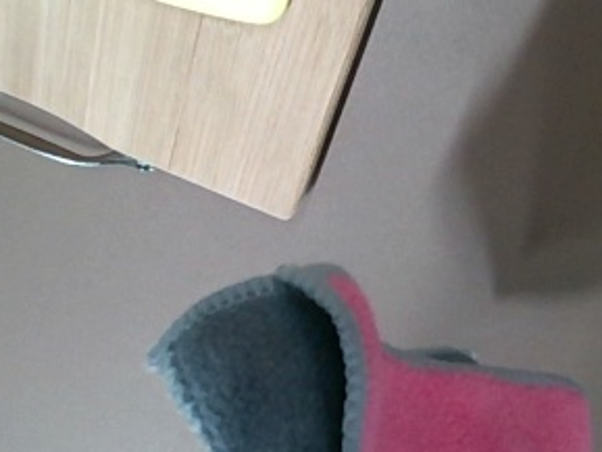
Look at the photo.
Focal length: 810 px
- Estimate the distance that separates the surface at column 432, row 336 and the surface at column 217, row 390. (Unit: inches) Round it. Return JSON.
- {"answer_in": 9}
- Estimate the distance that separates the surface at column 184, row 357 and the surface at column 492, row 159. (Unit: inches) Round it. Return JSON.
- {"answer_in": 8}
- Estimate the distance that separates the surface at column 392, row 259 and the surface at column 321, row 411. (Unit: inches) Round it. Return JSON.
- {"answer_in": 8}
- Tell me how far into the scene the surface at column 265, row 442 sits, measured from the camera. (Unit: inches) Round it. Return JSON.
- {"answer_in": 5}
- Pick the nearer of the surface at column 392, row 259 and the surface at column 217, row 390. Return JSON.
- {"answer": "surface at column 217, row 390"}
